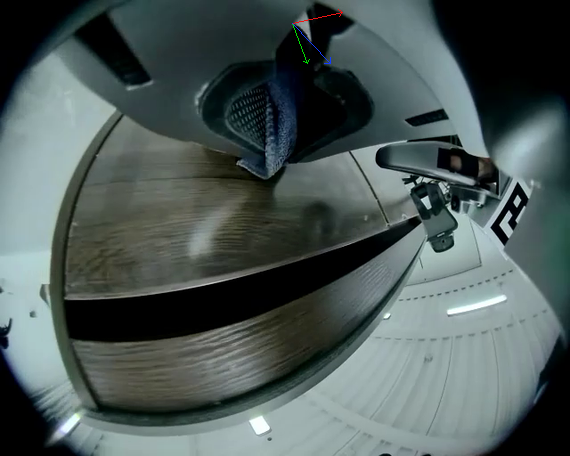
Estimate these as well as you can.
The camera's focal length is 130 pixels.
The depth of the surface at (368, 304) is 110 mm.
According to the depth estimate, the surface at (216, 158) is 99 mm from the camera.
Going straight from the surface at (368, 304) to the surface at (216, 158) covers 194 mm.
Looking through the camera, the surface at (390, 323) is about 2366 mm away.
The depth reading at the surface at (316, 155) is 87 mm.
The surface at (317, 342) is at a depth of 77 mm.
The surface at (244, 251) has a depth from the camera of 84 mm.
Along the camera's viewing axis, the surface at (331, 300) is 94 mm out.
